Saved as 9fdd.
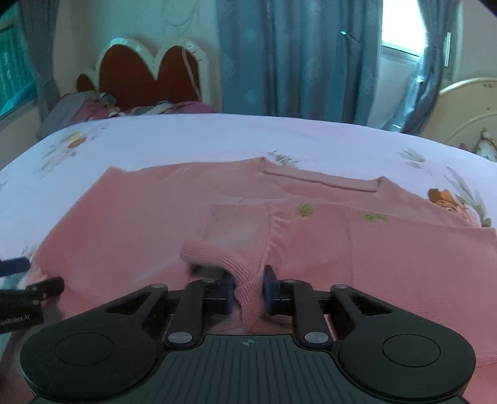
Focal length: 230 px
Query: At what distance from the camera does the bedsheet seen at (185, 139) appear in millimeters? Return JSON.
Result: {"value_mm": 388}
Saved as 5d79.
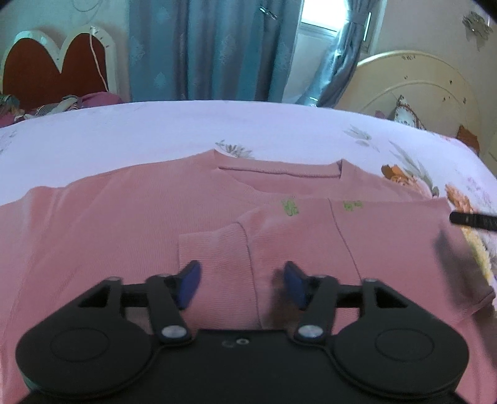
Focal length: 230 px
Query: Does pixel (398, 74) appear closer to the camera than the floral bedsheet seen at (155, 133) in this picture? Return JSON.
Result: {"value": false}
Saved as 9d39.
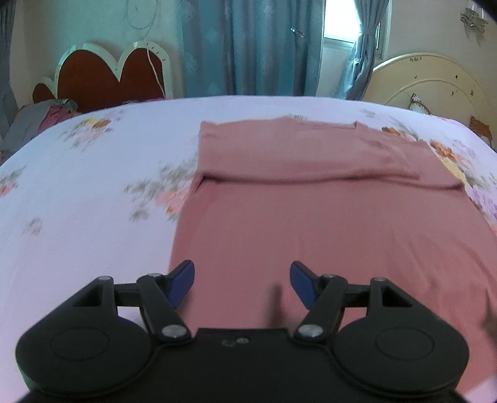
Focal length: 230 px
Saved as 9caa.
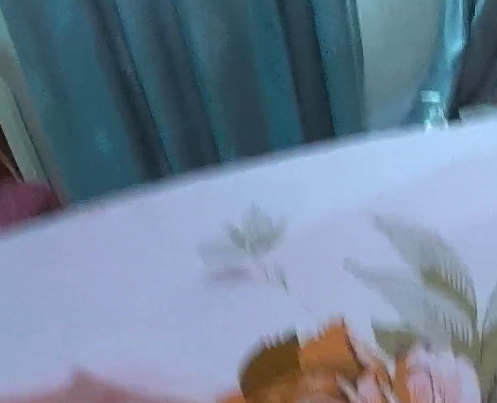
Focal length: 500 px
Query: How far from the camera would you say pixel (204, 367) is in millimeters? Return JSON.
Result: {"value_mm": 222}
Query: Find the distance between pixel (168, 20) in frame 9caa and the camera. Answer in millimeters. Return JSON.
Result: {"value_mm": 1143}
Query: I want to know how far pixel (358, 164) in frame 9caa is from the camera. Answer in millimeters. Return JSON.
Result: {"value_mm": 341}
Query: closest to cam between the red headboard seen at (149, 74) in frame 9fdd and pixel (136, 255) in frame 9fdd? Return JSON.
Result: {"value": "pixel (136, 255) in frame 9fdd"}
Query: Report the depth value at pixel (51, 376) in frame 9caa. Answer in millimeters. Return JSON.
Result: {"value_mm": 245}
